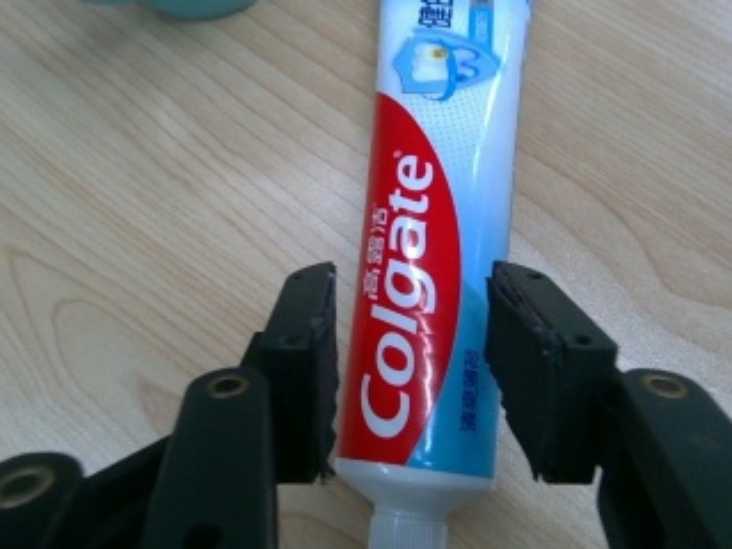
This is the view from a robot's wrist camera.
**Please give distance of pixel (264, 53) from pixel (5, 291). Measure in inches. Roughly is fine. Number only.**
5

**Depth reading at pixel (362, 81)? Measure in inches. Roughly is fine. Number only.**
7

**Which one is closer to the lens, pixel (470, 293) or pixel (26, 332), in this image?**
pixel (470, 293)

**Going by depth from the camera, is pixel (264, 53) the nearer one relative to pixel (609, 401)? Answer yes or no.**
No

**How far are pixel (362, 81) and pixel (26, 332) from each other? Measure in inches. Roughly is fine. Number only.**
6

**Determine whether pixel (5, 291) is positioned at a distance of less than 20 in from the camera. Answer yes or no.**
Yes

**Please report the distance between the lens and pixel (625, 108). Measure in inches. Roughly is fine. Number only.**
6

